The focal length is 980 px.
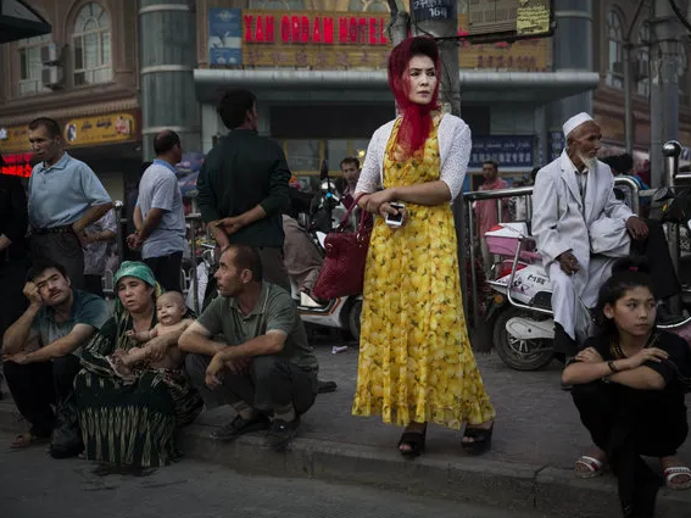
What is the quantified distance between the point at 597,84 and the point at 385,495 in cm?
2356

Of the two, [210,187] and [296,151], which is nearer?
[210,187]

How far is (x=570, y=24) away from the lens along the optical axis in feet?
88.1

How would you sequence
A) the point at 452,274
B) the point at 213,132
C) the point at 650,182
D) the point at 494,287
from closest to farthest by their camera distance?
the point at 452,274 → the point at 494,287 → the point at 650,182 → the point at 213,132

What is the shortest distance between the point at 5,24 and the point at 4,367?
17.6ft

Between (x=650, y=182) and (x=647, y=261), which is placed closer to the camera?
(x=647, y=261)

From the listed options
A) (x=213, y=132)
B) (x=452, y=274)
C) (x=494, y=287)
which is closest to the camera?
(x=452, y=274)

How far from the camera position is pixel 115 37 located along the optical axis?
27.4 meters

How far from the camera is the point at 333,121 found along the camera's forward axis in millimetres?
27370

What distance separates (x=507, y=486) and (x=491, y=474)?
9 centimetres

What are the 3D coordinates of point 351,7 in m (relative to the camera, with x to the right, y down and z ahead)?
(0.17, -6.94, 27.13)

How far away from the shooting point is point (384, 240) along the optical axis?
15.5 feet

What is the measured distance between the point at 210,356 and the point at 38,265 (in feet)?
4.45

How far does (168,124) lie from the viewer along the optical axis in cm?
2557

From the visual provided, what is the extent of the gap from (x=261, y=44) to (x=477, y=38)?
19.3 meters

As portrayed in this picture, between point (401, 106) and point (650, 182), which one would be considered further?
point (650, 182)

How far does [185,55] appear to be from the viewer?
1019 inches

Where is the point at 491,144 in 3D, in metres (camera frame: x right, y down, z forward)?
(3.62, -2.84, 24.34)

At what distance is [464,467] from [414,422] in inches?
15.7

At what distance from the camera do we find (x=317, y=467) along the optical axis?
16.3ft

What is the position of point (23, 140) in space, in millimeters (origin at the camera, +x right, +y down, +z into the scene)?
(-9566, -3515, 29199)

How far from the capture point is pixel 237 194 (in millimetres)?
5878

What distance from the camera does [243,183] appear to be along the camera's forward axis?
19.3ft
